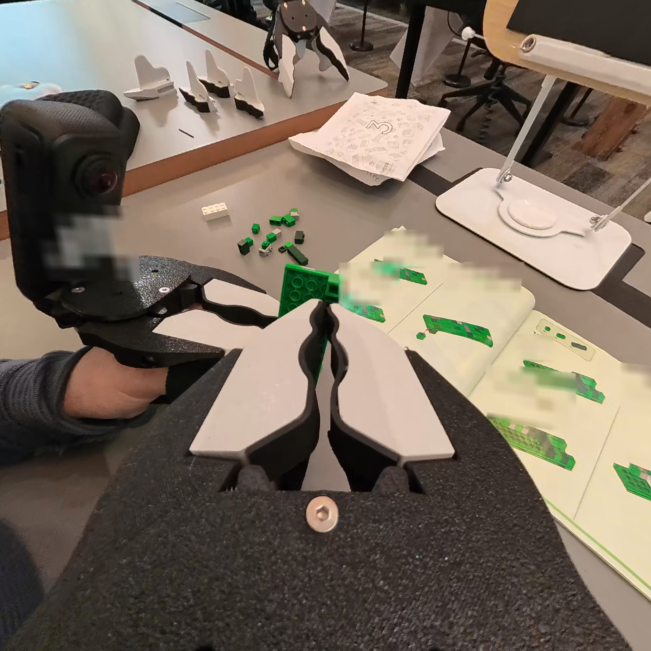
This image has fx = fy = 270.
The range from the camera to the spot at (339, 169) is 45.0 cm.
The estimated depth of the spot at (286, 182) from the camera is 42.6 cm.
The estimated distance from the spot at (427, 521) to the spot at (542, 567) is 2.0 cm.
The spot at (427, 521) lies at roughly 4.9 cm from the camera.
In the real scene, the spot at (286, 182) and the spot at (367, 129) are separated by 14.9 cm, point to point.
